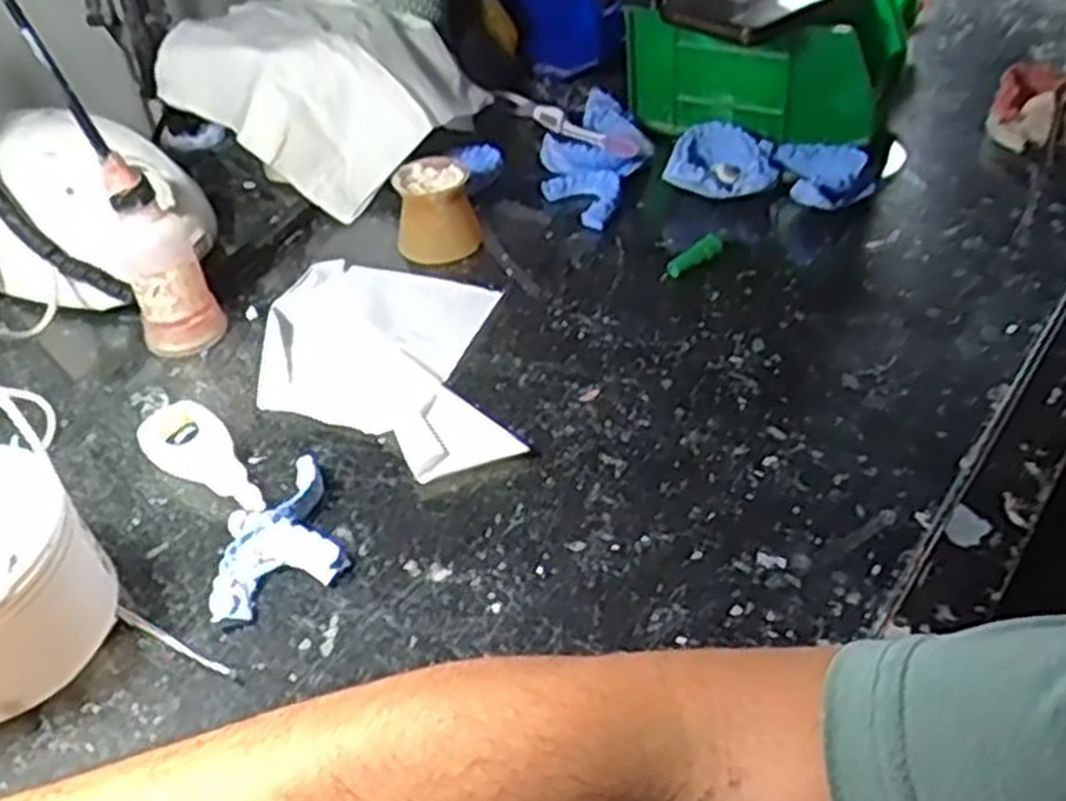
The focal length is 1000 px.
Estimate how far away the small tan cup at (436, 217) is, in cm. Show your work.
Opposite edges: (436, 156), (436, 265)
Physical size ≈ 6.6 cm
Size in the image = 265 − 156 = 109 px
Depth = focal length × physical size / size in the image = 1000 × 6.6 / 109 = 60.6 cm
